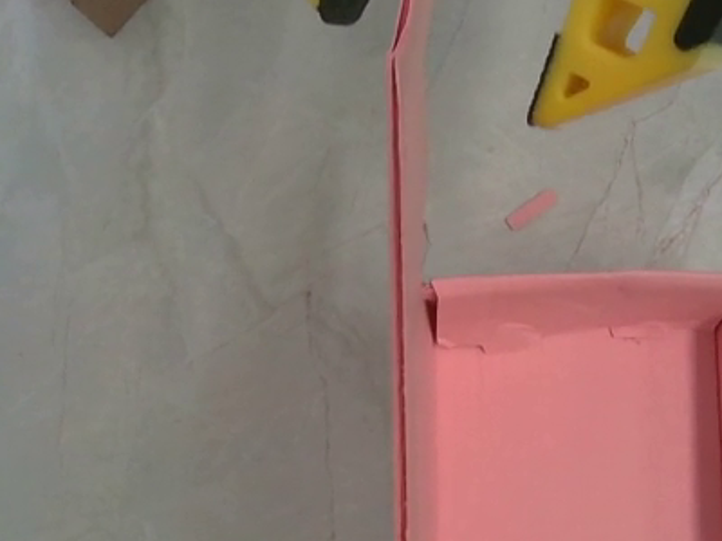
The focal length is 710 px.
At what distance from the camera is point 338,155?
0.984 feet

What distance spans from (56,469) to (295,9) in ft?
0.732

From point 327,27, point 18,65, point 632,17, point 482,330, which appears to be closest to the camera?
point 632,17

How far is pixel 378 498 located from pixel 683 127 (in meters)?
0.183

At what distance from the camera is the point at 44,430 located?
0.309m

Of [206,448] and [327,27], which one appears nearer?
[206,448]

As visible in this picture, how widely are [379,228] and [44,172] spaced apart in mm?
161

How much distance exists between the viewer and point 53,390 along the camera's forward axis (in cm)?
31.2

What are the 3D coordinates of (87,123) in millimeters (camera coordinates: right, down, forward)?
(-123, -66, 335)

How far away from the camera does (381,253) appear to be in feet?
0.939

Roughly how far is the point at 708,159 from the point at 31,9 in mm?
312

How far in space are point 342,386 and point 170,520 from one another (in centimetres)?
9.0

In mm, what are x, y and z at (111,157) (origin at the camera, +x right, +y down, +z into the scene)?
(-111, -50, 328)

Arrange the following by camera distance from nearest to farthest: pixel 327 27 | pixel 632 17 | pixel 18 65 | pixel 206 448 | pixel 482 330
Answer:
pixel 632 17
pixel 482 330
pixel 206 448
pixel 327 27
pixel 18 65

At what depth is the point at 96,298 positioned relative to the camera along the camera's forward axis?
315 millimetres

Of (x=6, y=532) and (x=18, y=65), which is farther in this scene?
(x=18, y=65)

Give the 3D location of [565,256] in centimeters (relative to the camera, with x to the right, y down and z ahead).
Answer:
(7.8, -0.5, 26.7)

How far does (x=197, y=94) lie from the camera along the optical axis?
0.323 meters

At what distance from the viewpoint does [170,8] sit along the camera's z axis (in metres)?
0.336

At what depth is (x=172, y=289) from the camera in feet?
1.006

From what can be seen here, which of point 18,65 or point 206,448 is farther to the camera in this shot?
point 18,65

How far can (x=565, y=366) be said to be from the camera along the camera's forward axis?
24.6cm

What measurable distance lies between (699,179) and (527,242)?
67mm
